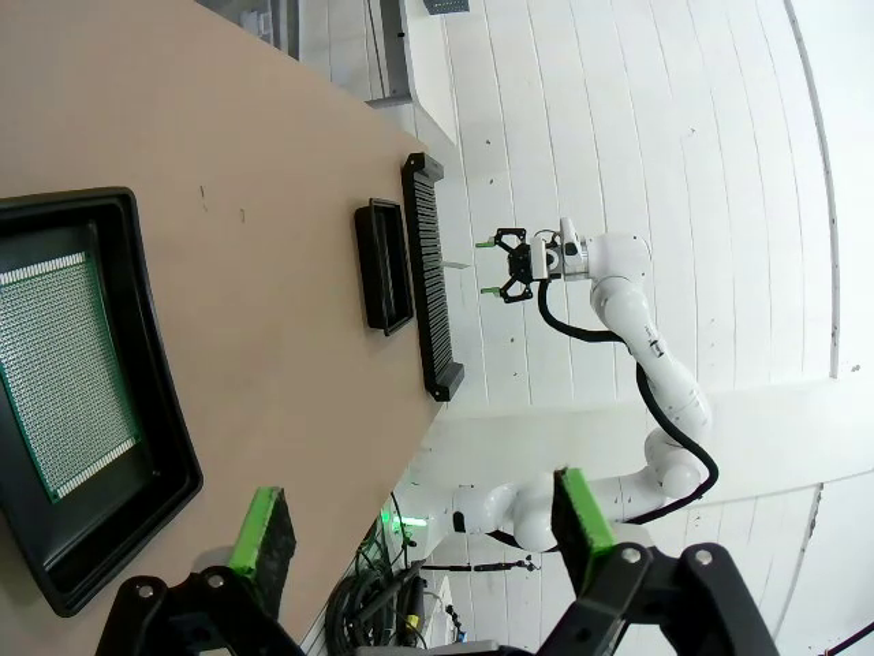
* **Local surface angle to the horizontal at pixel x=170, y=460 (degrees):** 81
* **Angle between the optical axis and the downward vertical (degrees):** 77
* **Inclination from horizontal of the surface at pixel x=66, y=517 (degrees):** 1
